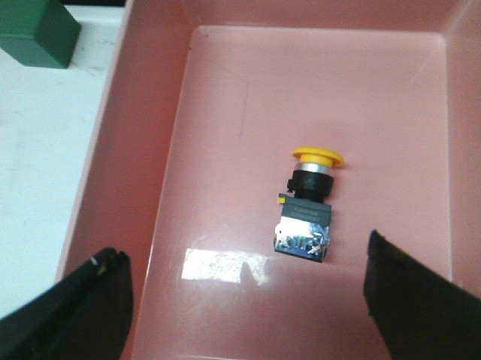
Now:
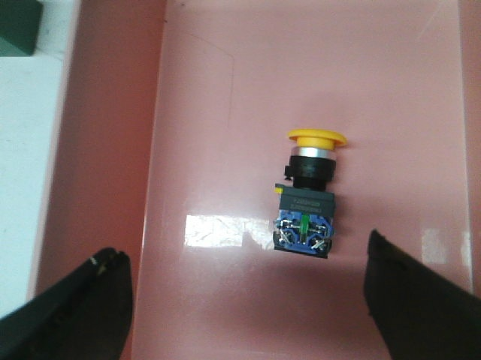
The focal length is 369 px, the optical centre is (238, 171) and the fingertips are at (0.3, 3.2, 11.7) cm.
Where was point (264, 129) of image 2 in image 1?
[271, 147]
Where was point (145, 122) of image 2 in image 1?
[165, 135]
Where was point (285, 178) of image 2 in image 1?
[288, 191]
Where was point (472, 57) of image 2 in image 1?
[457, 102]
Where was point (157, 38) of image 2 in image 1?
[182, 62]
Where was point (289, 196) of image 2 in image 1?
[290, 205]
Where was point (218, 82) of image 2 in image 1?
[232, 103]
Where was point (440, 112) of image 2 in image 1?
[427, 145]
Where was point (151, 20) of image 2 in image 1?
[178, 46]
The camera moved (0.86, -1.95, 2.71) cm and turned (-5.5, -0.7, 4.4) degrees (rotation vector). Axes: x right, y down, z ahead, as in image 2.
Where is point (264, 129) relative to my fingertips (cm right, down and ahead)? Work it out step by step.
Same point in image 1: (271, 147)
Lens distortion: small
Without the rotation = (271, 147) rotated by (5.5, 0.7, -4.4) degrees = (273, 108)
Shift in y = 108 − 129 = -21 px
Pixels from centre = 108 − 171 = -63 px
Depth = (focal length × move down − pixels from centre × move ahead) / shift = (369 × (-1.95) − (-63) × 2.71) / (-21) = (-719.55 − (-170.73)) / (-21) = -548.82 / (-21) = 26.1 cm
Right of the camera = (x − centre x) × depth / focal length = (264 − 238) × 26.1 / 369 = 1.8 cm
Down from the camera = (y − centre y) × depth / focal length = (129 − 171) × 26.1 / 369 = -3.0 cm
From the fingertips = (right, down, depth) − fingertips = (1.8, -3.0, 26.1) − (0.3, 3.2, 11.7) = (1.5, -6.2, 14.4) cm
Is that point where the fingertips would close? no
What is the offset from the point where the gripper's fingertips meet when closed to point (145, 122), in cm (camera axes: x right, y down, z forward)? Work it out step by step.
Same point in image 1: (165, 135)
Lens distortion: small
Without the rotation = (165, 135) rotated by (5.5, 0.7, -4.4) degrees = (165, 105)
Shift in x = 165 − 145 = 20 px
Pixels from centre = 165 − 238 = -73 px
Depth = (focal length × move right − pixels from centre × move ahead) / shift = (369 × 0.86 − (-73) × 2.71) / 20 = (317.34 − (-197.83)) / 20 = 515.17 / 20 = 25.8 cm
Right of the camera = (x − centre x) × depth / focal length = (145 − 238) × 25.8 / 369 = -6.5 cm
Down from the camera = (y − centre y) × depth / focal length = (122 − 171) × 25.8 / 369 = -3.4 cm
From the fingertips = (right, down, depth) − fingertips = (-6.5, -3.4, 25.8) − (0.3, 3.2, 11.7) = (-6.8, -6.6, 14.1) cm
Is that point where the fingertips would close? no
